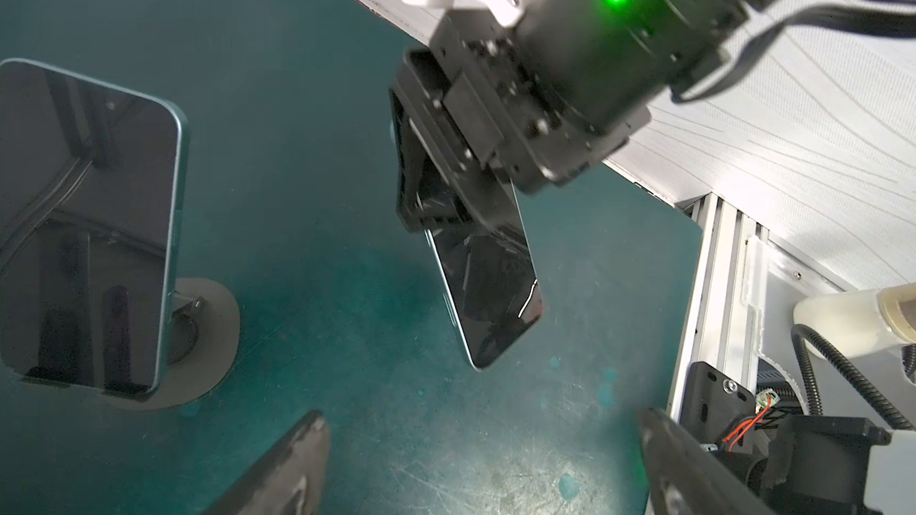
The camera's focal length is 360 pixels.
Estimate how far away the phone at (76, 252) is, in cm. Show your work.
Physical span ≈ 14.4 cm
Opposite edges: (65, 385), (92, 79)
Span in pixels = √((92 − 65)² + (385 − 79)²) = 307 px
Distance from the camera = focal length × physical span / span in pixels = 360 × 14.4 / 307 = 16.9 cm
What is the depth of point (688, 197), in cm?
48.2
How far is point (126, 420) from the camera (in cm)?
22.6
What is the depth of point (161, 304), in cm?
18.0
